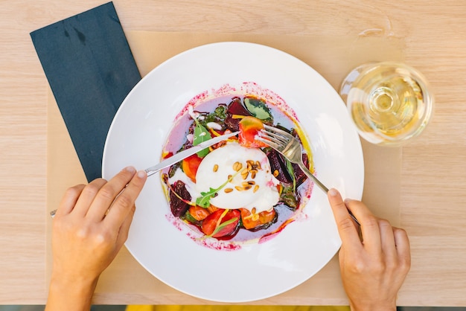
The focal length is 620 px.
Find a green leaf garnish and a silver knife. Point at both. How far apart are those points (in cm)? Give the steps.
Green leaf garnish: at (211, 193), depth ≈ 67.7 cm
Silver knife: at (187, 153), depth ≈ 65.9 cm
Difference across the image ≈ 5.1 cm
Depth difference = 67.7 - 65.9 = 1.8 cm
Total distance = sqrt(difference across the image^2 + depth difference^2) = sqrt(5.1^2 + 1.8^2) = 5.4 cm
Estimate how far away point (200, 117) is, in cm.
66.7
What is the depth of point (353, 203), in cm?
64.1
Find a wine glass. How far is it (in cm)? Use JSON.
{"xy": [388, 102], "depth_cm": 63.9}
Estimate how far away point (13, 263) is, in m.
0.68
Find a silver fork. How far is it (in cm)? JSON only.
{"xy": [289, 152], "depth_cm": 65.6}
